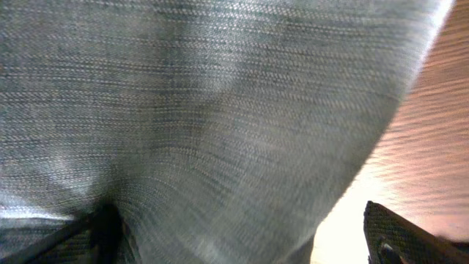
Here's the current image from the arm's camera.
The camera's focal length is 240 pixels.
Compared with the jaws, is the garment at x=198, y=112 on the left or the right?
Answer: Left.
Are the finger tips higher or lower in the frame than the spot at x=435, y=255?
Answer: Higher.
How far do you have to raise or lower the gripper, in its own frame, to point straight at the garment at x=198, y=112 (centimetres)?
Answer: Up 3.9 cm.
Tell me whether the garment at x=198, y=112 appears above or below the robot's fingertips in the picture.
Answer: Above.
